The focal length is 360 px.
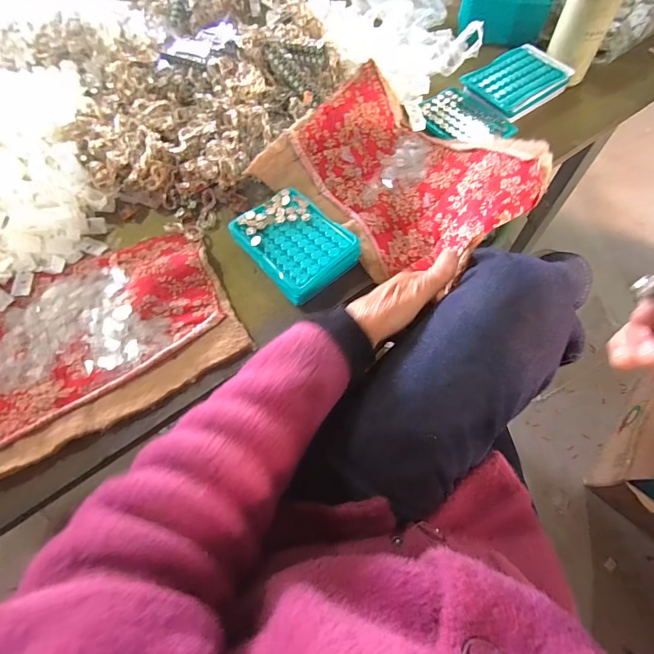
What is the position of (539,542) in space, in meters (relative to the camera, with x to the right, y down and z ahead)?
(0.230, 0.232, 0.375)

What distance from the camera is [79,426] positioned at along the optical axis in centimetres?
35.5

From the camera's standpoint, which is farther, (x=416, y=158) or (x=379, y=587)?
(x=416, y=158)

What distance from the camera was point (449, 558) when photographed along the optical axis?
0.225 m

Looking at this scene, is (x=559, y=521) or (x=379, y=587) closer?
(x=379, y=587)

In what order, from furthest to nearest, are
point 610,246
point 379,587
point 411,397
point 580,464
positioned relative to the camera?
1. point 610,246
2. point 580,464
3. point 411,397
4. point 379,587

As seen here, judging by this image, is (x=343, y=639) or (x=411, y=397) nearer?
(x=343, y=639)

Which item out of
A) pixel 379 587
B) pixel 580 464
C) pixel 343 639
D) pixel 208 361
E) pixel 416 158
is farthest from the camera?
pixel 580 464

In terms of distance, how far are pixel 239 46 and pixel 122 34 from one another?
0.170 meters

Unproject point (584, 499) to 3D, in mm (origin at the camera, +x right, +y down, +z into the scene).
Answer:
(670, 449, 897)

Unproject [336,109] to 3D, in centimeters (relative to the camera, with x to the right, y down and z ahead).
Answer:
(1.5, -29.4, 48.8)

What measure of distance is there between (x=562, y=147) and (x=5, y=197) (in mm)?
717

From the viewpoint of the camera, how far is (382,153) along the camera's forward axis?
0.492 metres

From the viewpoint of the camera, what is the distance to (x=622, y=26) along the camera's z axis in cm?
53.1

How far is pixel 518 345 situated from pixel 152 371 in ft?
1.131

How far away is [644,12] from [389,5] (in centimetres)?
39.3

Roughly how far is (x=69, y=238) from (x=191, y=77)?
284mm

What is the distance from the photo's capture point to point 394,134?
1.651 ft

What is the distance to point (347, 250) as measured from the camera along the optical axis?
40.5 centimetres

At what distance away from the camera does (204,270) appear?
42.1cm

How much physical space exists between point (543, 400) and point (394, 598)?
38.56 inches

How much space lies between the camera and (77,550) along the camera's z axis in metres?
0.207

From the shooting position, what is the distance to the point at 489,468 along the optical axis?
13.46 inches
